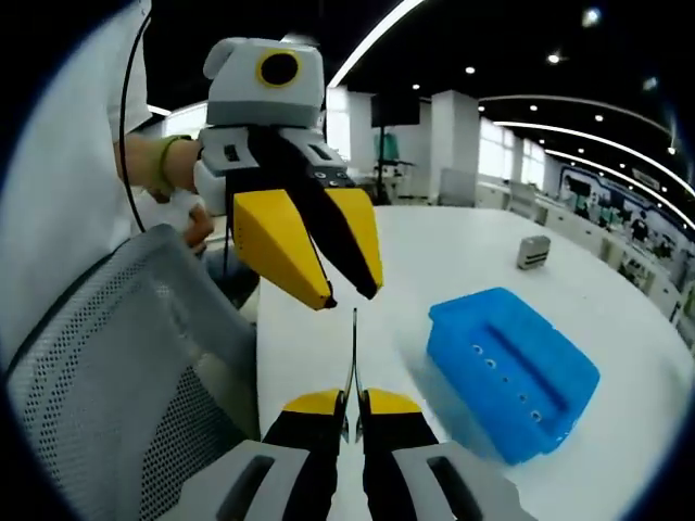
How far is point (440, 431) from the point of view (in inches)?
5.64

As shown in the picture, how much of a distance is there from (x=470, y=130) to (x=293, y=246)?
4.258 meters

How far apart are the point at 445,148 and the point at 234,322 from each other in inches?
158.27

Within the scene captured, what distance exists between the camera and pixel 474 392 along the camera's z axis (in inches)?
5.96

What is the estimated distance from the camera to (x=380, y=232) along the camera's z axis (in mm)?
541

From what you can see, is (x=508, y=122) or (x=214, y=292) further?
(x=508, y=122)

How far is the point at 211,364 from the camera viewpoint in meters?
0.165

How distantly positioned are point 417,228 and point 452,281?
0.899 feet

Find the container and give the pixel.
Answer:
(543, 380)

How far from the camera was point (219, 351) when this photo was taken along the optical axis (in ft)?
0.611

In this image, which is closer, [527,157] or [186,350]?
[186,350]

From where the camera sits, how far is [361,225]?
84 mm

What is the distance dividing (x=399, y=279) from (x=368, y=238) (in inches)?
10.86

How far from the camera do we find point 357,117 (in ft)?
11.735

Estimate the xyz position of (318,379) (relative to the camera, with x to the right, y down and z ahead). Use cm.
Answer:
(-2.9, 9.3, 19.3)

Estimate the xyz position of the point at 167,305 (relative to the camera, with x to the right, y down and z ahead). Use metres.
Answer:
(-0.150, 0.023, 0.144)

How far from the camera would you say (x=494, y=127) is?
3594 mm

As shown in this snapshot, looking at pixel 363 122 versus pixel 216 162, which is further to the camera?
pixel 363 122
